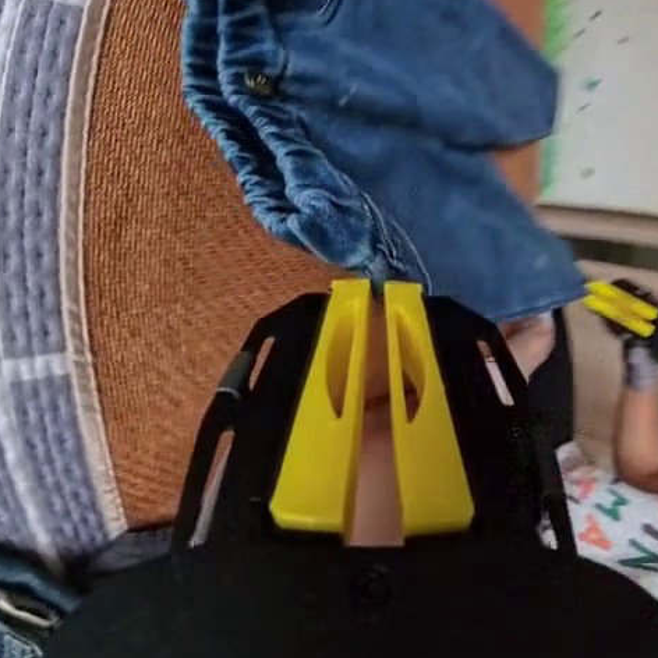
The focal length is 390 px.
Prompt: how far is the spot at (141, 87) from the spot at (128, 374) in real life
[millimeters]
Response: ~221mm

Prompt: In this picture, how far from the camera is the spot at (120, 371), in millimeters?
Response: ~290mm

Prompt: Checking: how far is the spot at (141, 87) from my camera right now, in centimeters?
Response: ~24.4cm

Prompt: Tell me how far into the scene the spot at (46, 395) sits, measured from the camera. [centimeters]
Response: ~25.2cm

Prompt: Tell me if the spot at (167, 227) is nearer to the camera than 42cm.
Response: yep

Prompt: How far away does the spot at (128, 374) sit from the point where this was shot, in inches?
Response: ~11.6in

